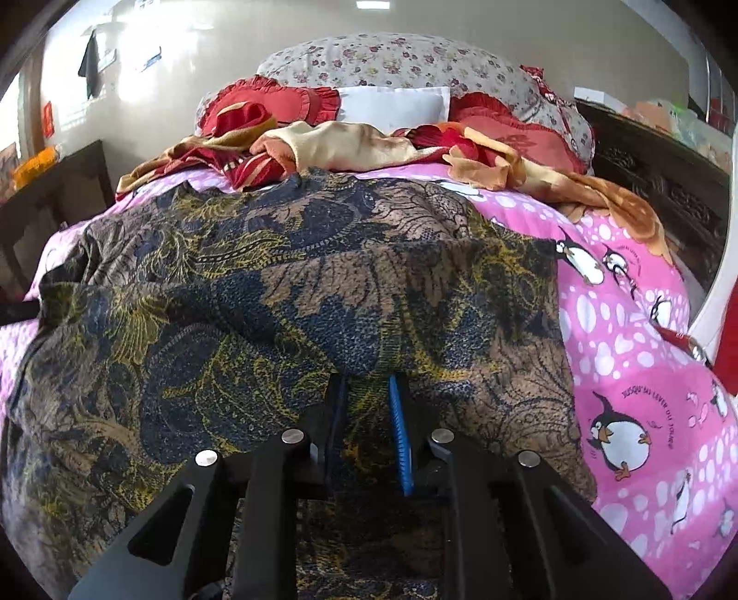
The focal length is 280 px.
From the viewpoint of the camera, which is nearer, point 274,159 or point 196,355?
point 196,355

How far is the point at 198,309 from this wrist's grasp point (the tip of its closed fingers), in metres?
0.10

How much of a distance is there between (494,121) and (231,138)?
2.213 feet

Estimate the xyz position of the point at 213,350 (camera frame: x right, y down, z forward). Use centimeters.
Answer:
(-7.9, 2.1, 12.7)

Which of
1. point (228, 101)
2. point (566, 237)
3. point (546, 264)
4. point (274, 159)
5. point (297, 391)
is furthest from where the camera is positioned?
point (228, 101)

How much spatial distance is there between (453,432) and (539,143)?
30.69 inches

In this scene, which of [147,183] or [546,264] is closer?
[546,264]

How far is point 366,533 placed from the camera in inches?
3.24

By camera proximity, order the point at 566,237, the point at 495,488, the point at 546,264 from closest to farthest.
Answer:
1. the point at 495,488
2. the point at 546,264
3. the point at 566,237

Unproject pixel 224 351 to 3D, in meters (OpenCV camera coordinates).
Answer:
(-0.072, 0.020, 0.127)

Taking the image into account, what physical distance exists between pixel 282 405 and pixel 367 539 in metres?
0.07

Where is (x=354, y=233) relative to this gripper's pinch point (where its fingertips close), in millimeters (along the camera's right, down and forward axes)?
(-9, -79, 24)

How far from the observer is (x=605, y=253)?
280 mm

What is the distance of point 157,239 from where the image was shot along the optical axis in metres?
0.17

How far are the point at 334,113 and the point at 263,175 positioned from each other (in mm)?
441

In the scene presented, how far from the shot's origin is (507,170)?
0.24 metres

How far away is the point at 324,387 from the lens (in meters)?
0.11

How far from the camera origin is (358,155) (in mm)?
270

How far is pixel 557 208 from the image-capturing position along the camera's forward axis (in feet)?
1.09

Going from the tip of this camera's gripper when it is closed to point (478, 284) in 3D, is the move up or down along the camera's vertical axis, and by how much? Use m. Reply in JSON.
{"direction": "up", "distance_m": 0.049}

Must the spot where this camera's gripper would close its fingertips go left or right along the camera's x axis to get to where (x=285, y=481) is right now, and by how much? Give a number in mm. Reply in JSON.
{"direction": "left", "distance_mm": 22}

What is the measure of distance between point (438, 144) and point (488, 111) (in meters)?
0.50

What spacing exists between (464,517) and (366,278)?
96 millimetres

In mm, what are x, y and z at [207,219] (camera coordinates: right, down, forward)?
(-121, -67, 179)

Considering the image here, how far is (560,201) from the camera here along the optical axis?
12.57 inches

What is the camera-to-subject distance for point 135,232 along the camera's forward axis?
182mm
